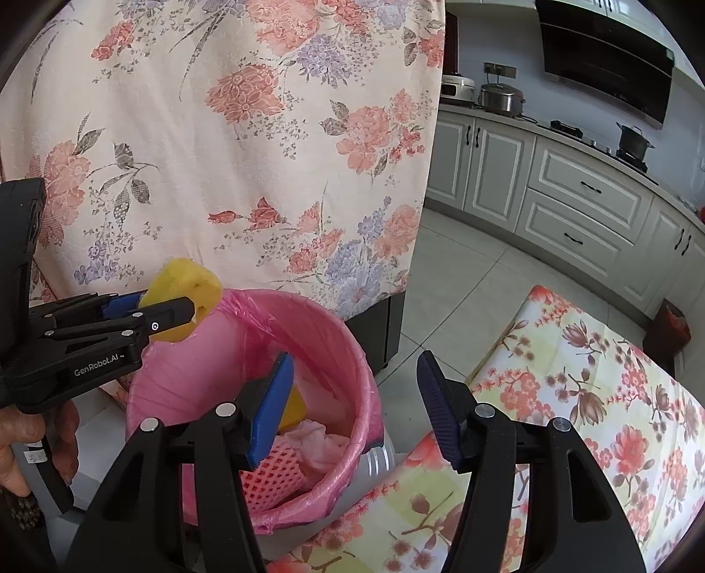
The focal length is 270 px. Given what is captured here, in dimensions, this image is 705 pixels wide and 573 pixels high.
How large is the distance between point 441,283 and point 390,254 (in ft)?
2.65

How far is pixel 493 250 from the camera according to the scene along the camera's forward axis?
1.49 m

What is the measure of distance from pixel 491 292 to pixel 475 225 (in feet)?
2.00

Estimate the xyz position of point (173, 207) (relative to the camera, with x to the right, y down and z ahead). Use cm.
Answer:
(-19.9, -9.2, 24.1)

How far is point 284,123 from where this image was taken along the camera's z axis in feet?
0.85

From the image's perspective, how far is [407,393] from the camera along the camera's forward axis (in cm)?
88.2

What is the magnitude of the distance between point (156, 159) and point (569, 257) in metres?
1.76

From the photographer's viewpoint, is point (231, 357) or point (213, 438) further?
point (231, 357)

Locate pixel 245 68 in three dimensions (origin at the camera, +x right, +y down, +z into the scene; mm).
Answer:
(-112, -229, 193)

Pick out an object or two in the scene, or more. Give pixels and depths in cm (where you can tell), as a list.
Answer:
- sponge [185,287]: 15.8 cm
- floral-covered seat [595,397]
- black pot [635,141]

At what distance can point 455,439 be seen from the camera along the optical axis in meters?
0.07

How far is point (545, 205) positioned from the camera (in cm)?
118.9

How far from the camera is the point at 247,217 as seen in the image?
310 millimetres

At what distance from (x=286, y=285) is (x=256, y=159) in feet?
0.63

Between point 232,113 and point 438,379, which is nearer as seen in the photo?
point 438,379

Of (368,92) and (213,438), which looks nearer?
(213,438)

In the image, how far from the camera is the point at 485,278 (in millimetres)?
1304

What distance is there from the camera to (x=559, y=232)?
119.6cm
